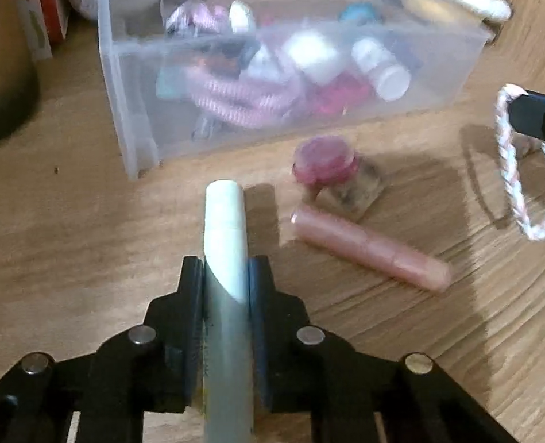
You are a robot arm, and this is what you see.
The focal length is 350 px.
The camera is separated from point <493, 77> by 0.313m.
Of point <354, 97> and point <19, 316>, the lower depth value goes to point <19, 316>.
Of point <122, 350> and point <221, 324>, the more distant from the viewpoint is point <221, 324>.
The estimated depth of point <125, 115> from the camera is 0.140m.
